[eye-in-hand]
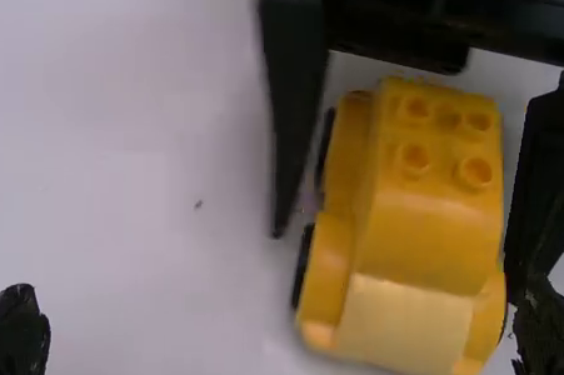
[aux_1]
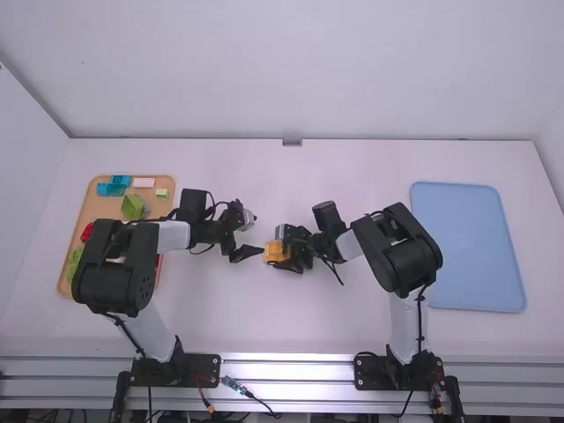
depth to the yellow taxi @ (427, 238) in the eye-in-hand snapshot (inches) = 4.7
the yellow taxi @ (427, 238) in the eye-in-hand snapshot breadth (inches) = 2.0
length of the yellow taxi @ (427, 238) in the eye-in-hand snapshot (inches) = 3.2
